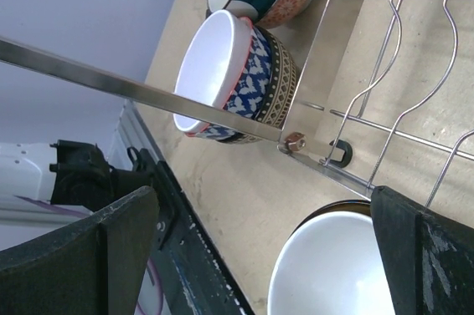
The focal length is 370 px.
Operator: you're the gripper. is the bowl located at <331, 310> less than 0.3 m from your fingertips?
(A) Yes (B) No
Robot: (A) Yes
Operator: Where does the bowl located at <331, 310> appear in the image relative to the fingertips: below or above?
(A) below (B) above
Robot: (A) below
